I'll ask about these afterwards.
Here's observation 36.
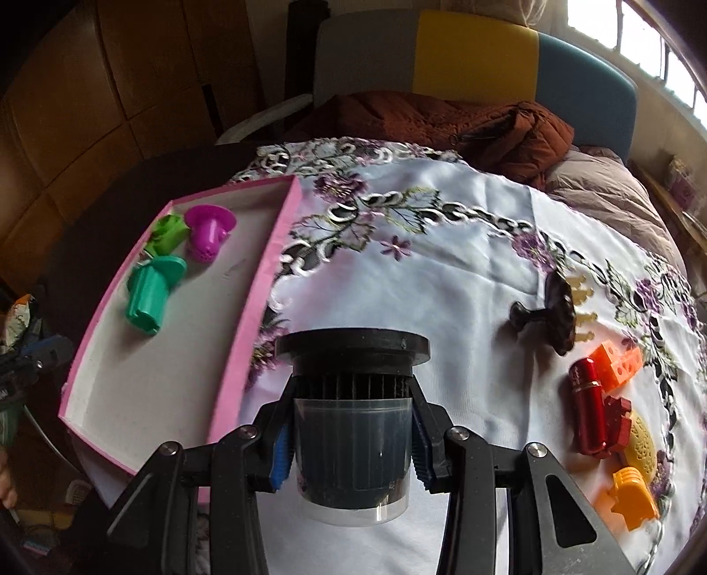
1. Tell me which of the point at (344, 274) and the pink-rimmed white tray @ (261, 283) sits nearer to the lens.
The pink-rimmed white tray @ (261, 283).
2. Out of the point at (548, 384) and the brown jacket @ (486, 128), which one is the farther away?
The brown jacket @ (486, 128).
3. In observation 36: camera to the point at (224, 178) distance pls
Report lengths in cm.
35.8 centimeters.
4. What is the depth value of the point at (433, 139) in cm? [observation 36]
46.0 centimeters.
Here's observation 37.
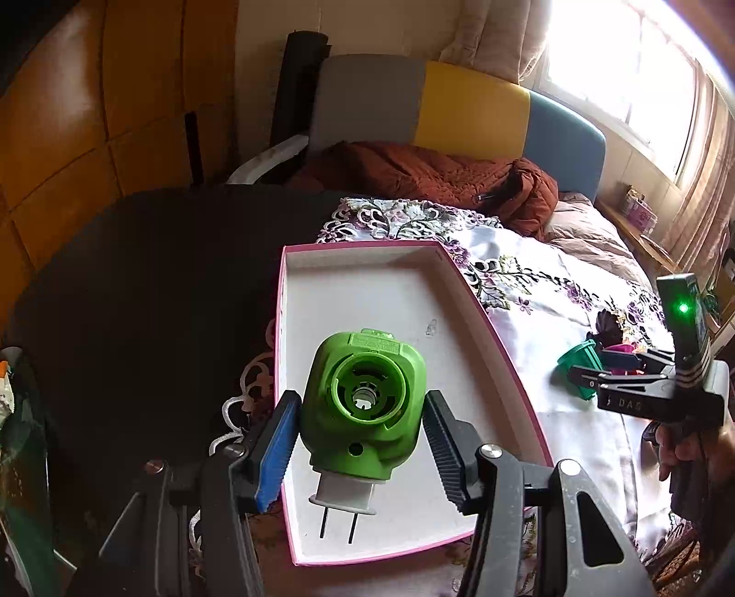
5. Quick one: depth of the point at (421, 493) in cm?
17.0 centimeters.
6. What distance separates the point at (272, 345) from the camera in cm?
25.2 centimeters.
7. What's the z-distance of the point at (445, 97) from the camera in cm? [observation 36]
59.8 centimeters.
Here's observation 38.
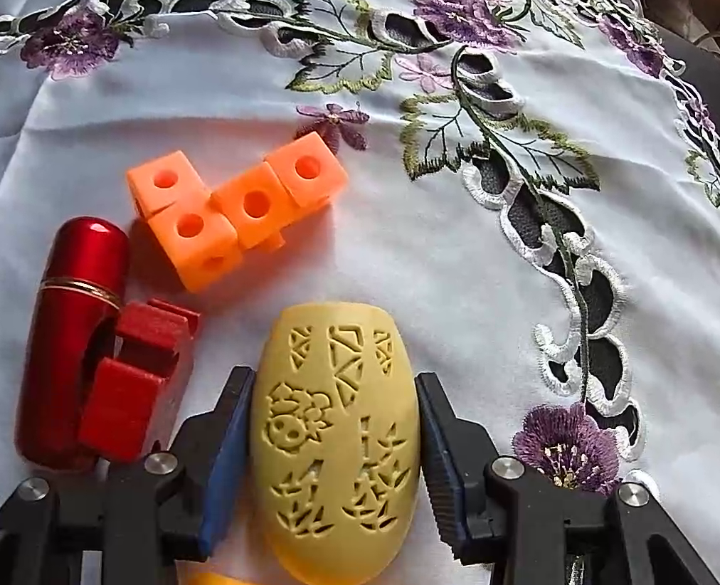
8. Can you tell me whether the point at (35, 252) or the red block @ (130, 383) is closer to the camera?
The red block @ (130, 383).
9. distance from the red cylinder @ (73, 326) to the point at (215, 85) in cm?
11.3 centimeters.
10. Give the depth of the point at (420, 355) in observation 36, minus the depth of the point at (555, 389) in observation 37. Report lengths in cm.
-14.6 centimeters.
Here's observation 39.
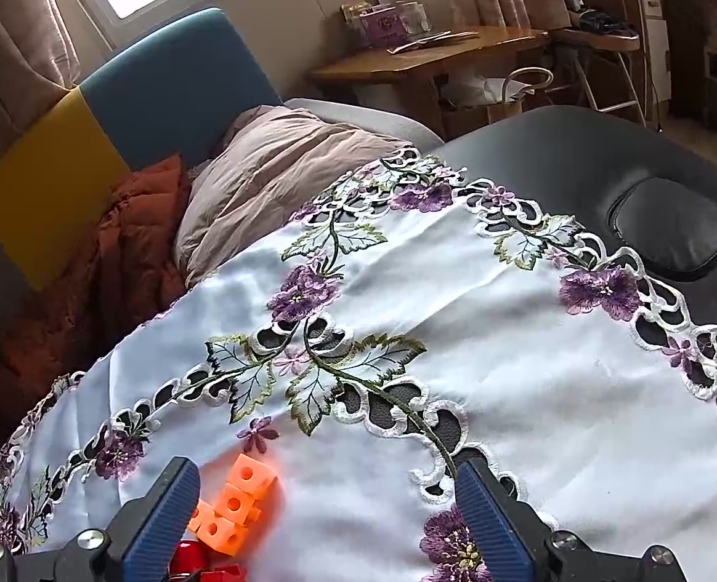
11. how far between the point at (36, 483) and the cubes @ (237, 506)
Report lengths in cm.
28.8 centimeters.
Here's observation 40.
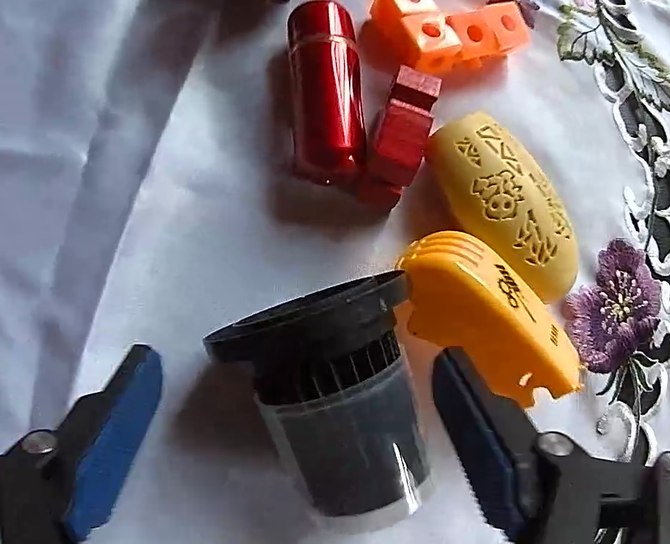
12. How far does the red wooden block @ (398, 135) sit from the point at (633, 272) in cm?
12.7 centimeters.
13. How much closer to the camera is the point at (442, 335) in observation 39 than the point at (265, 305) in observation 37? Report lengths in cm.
4.6 centimeters.
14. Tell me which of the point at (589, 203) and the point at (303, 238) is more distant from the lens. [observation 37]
The point at (589, 203).
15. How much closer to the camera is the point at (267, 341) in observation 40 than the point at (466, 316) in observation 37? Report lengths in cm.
17.6 centimeters.
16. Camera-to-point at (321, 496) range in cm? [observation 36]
7.7 centimeters.
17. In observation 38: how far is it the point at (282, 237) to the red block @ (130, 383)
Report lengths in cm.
6.5 centimeters.
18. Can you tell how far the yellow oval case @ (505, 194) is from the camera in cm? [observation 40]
14.0 centimeters.
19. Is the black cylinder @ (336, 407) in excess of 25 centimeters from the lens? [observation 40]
Nope.
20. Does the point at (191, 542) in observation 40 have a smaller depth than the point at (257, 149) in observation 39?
Yep.
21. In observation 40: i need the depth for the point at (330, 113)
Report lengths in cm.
14.2 centimeters.
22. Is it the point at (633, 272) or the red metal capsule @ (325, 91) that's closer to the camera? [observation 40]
The red metal capsule @ (325, 91).
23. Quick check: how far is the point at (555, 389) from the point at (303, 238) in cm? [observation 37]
36.2 centimeters.
